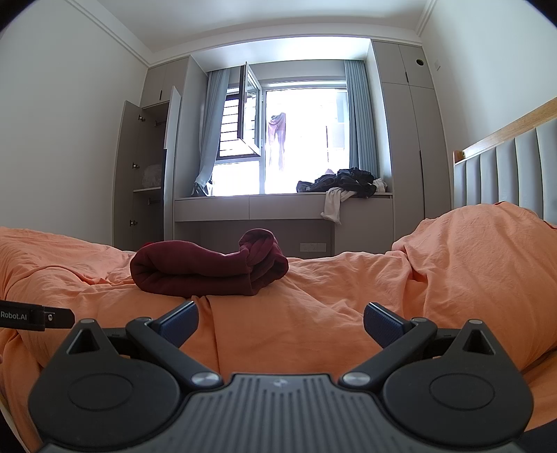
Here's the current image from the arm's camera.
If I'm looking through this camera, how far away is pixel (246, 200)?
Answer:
202.7 centimeters
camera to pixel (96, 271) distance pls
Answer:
60.6 centimeters
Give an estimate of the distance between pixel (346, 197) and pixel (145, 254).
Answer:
168.4 centimeters
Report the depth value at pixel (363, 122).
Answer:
225.6 centimeters
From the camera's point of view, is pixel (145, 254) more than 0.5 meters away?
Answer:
no
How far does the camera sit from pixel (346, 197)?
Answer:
183.8 centimeters
